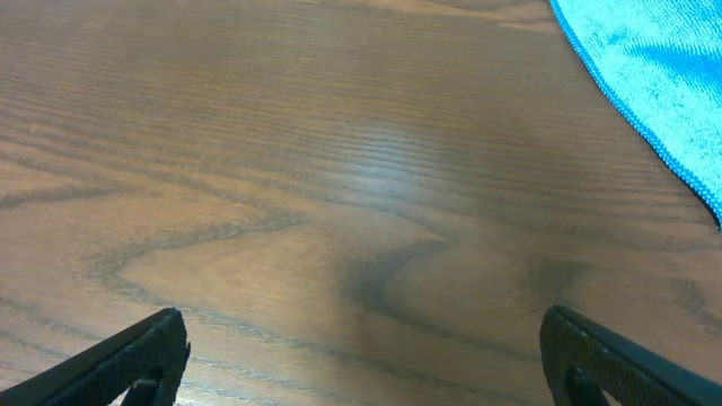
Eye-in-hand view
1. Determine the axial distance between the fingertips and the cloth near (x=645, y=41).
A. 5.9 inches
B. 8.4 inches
B
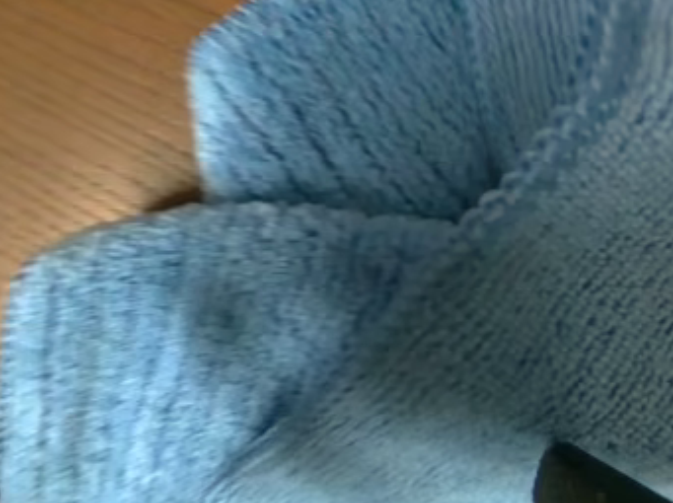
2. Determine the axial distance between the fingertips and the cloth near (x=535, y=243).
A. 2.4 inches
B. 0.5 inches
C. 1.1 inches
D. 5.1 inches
C
